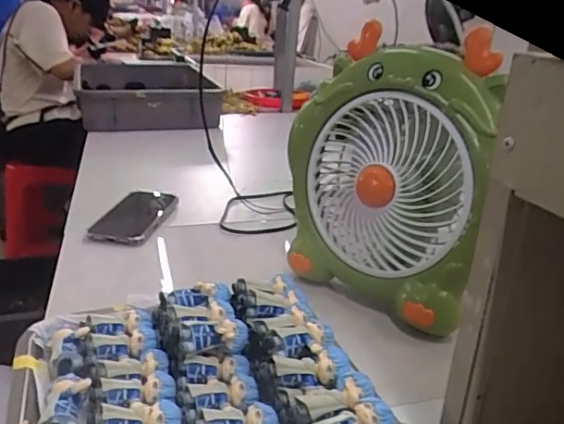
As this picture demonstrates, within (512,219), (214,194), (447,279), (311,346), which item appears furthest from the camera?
(214,194)

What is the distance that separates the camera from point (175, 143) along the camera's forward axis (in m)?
1.188

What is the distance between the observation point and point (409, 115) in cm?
49.2

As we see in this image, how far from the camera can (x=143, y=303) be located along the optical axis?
1.589ft

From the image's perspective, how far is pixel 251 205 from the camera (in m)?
0.824

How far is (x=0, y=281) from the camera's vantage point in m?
1.401

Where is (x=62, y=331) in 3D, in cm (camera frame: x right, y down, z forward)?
(-18.8, 10.3, 44.3)

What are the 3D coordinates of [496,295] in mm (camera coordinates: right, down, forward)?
(122, 48, 295)

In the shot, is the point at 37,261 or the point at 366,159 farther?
the point at 37,261

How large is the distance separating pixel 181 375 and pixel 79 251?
332 millimetres

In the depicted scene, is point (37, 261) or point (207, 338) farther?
point (37, 261)

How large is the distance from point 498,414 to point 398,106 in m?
0.279

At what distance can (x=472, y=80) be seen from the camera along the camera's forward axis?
1.448ft

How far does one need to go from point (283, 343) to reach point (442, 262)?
0.554 ft

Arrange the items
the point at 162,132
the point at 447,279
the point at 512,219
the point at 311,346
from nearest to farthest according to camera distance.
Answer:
1. the point at 512,219
2. the point at 311,346
3. the point at 447,279
4. the point at 162,132

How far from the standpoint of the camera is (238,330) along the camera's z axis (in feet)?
1.360

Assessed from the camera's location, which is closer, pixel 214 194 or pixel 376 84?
pixel 376 84

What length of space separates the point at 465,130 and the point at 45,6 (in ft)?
5.790

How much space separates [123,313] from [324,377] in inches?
8.16

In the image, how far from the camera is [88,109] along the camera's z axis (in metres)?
1.238

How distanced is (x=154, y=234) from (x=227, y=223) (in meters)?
0.105

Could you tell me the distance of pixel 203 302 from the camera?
459 mm

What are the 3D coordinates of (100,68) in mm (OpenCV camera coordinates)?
(-592, -469, 1683)
